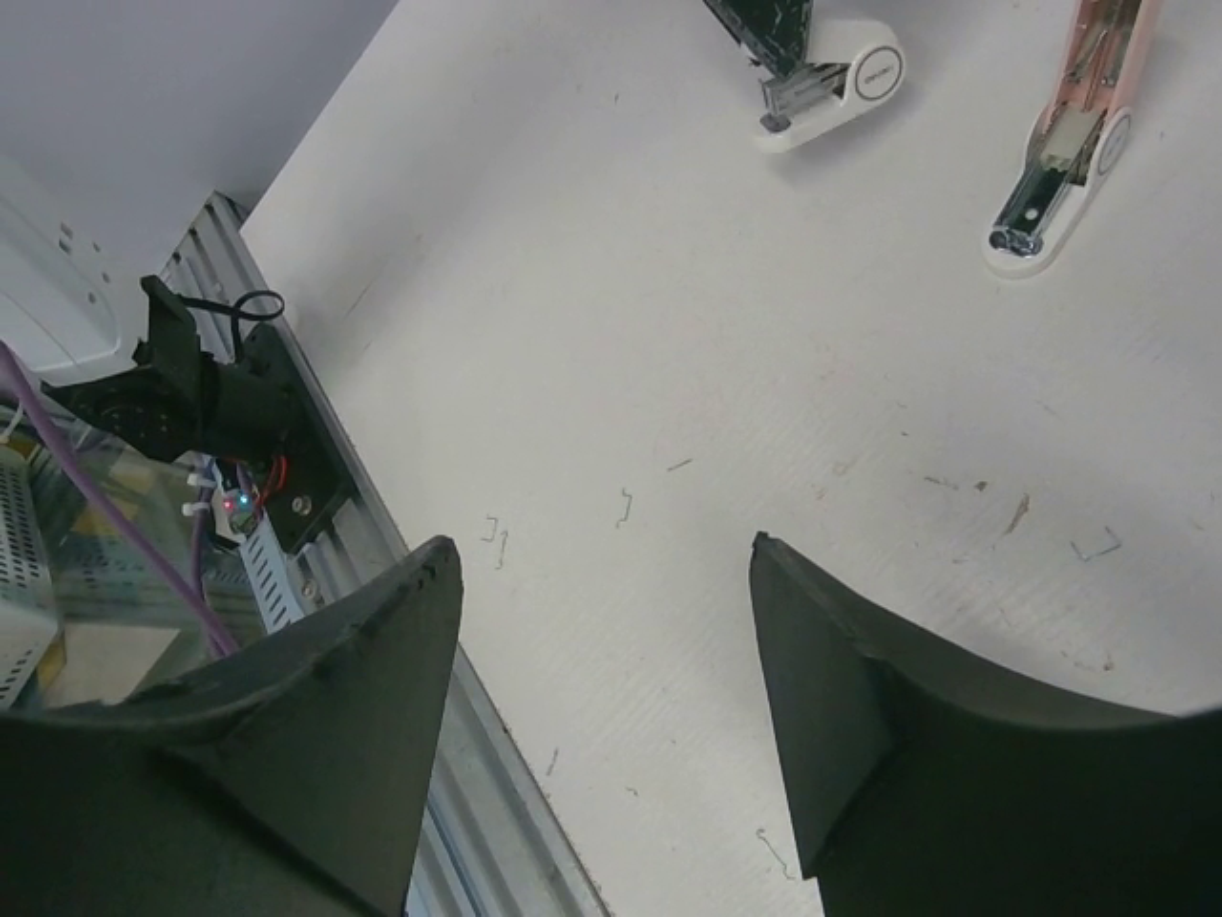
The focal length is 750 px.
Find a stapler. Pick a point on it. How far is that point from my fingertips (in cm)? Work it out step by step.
Where the fingertips would meet: at (606, 552), depth ≈ 14.9 cm
Stapler: at (1079, 134), depth ≈ 26.9 cm
Forward = object depth - fingertip depth = 26.9 - 14.9 = 12.0 cm
Right of the fingertips ≈ 17.2 cm
Down from the fingertips ≈ -13.8 cm
Distance = √(forward² + right² + down²) = √(12.0² + 17.2² + (-13.8)²) = 25.1 cm
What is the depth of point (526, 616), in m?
0.377
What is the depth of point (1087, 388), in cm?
26.6
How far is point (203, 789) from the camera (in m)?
0.055
